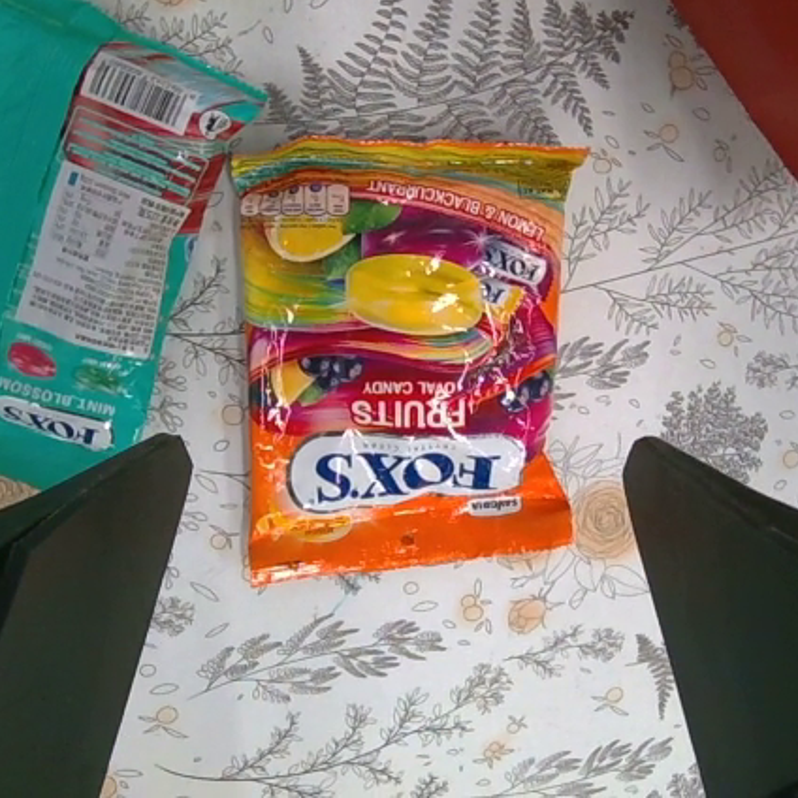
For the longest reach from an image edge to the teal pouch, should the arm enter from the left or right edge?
Right.
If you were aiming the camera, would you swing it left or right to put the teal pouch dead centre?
Left.
